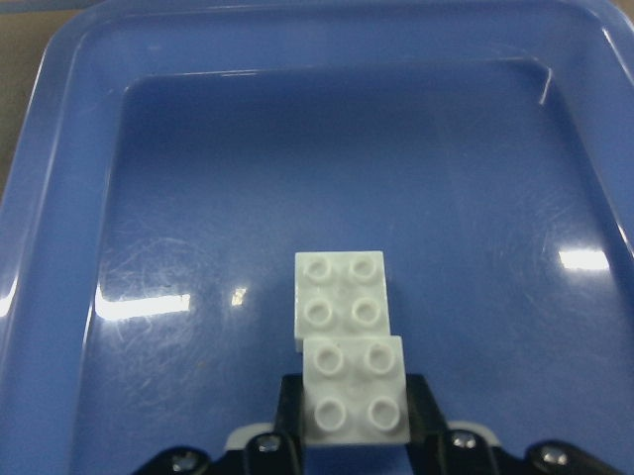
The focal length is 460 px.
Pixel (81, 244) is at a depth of 18.5 cm.
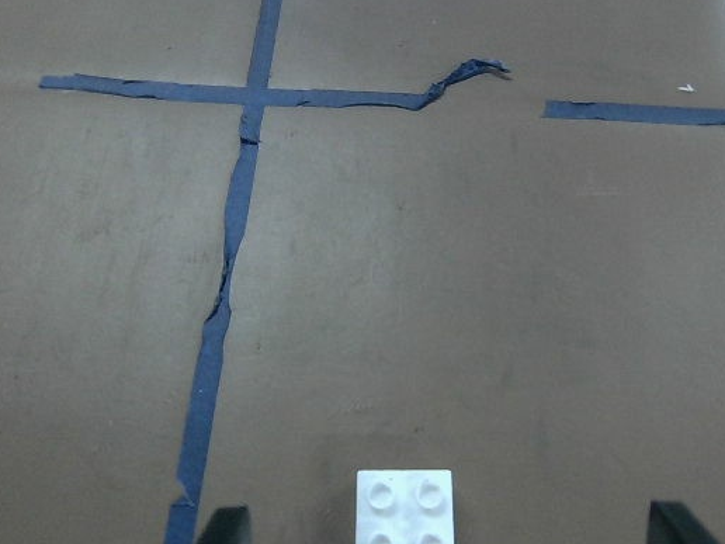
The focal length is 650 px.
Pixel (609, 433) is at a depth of 23.7 cm.
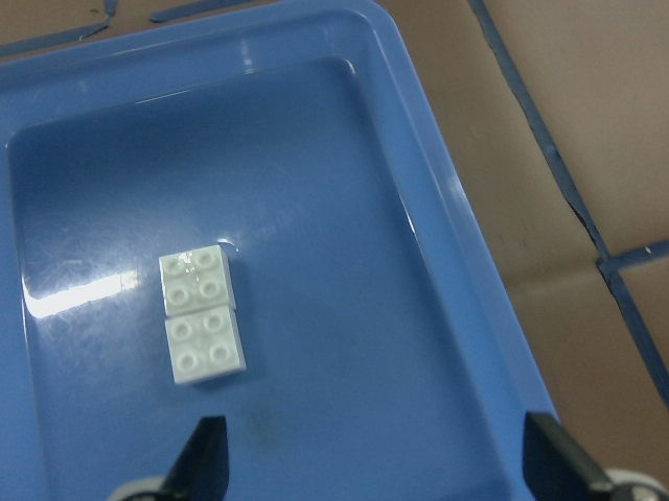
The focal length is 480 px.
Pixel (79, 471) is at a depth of 23.7 cm.
